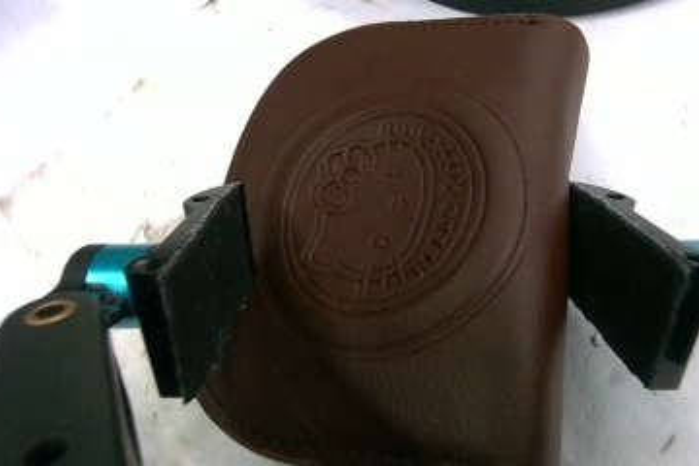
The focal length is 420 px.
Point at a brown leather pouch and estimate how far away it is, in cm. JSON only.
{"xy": [391, 364], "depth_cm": 7.8}
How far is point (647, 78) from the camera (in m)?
0.12
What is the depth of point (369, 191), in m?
0.09
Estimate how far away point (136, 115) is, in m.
0.17
